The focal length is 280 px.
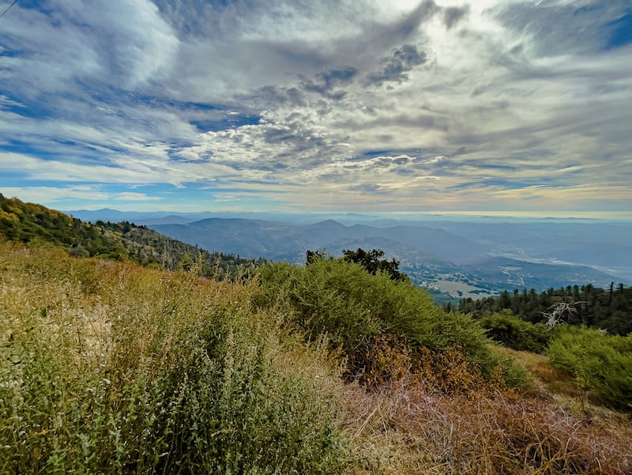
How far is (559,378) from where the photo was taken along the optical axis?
12375 mm

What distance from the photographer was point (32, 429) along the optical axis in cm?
141

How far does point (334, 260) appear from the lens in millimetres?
9016

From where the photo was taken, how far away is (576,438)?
337 centimetres

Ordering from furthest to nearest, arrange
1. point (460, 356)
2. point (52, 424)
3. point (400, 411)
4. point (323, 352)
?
point (460, 356) → point (323, 352) → point (400, 411) → point (52, 424)

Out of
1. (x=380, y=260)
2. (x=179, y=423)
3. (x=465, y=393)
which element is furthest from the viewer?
(x=380, y=260)

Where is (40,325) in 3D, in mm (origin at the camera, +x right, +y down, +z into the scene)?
(-1831, 583, 1892)

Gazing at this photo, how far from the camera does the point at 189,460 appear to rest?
160 cm

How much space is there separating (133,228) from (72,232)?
2023 centimetres

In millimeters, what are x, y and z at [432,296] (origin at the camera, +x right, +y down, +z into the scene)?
(3870, 1968, 9445)

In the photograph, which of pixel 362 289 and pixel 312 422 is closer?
pixel 312 422

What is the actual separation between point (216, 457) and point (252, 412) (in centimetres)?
29

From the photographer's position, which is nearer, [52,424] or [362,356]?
[52,424]

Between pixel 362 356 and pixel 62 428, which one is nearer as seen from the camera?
pixel 62 428

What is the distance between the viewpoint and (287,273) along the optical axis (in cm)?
819

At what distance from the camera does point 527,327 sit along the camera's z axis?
22.0m

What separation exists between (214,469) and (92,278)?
7.05 meters

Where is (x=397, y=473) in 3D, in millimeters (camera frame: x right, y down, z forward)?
(695, 2000, 2416)

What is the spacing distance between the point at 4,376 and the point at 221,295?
2.47 m

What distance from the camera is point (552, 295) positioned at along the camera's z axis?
134 feet

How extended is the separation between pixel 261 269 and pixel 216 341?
6.26 m

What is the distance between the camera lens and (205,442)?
5.11 ft

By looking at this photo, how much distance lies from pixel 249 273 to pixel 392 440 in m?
3.89
